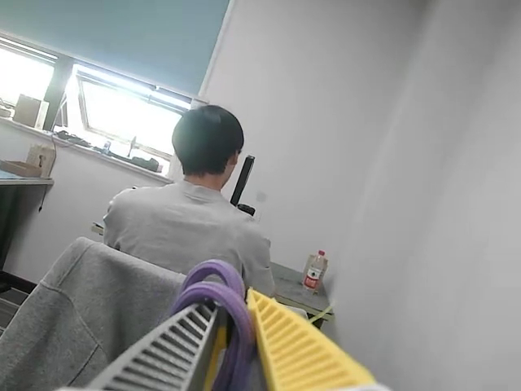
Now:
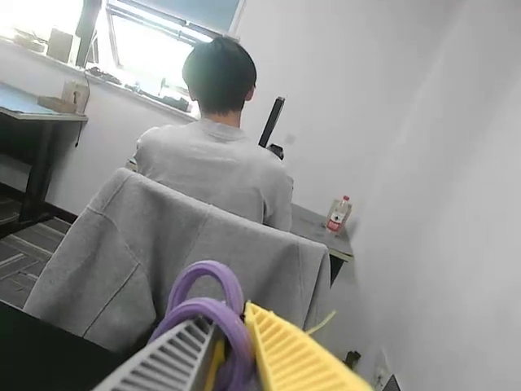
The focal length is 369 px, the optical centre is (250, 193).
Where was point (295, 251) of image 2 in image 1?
hidden
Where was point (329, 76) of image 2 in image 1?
[296, 134]
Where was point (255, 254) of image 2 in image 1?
hidden
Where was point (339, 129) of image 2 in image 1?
[310, 184]
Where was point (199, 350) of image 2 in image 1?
on the gripper
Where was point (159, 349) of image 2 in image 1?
on the gripper
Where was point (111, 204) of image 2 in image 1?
[67, 277]
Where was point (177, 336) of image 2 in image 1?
on the gripper
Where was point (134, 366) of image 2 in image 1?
on the gripper
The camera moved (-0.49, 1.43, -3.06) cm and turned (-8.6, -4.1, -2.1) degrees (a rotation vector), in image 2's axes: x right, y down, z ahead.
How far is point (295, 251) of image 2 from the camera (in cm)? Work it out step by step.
Same point in image 1: hidden, so can't triangulate
Depth by eye ≈ 68.0 cm
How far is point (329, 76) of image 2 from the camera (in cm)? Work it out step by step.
Same point in image 1: (296, 134)
Lens distortion: small
With the camera's turn undone = (296, 134) rotated by (8.6, 4.1, 2.1) degrees = (329, 77)
Shift in y = 77 − 76 = 1 px, too small to triangulate
Depth by eye ≈ 200.4 cm
